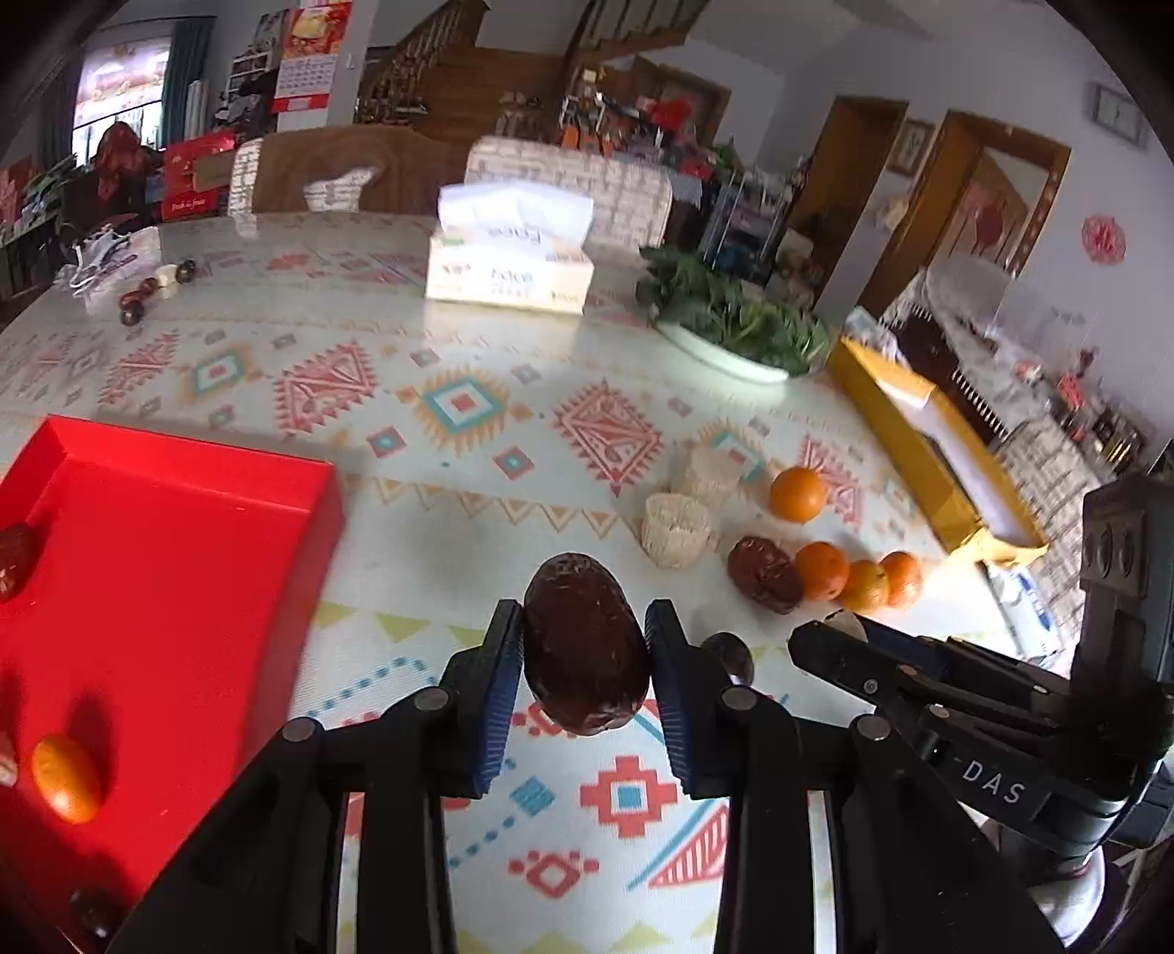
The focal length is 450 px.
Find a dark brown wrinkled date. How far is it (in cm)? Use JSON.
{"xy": [585, 650], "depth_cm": 10.1}
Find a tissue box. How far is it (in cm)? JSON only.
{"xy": [511, 272], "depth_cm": 33.5}
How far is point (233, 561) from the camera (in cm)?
15.1
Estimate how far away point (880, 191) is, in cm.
199.1
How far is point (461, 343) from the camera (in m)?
0.310
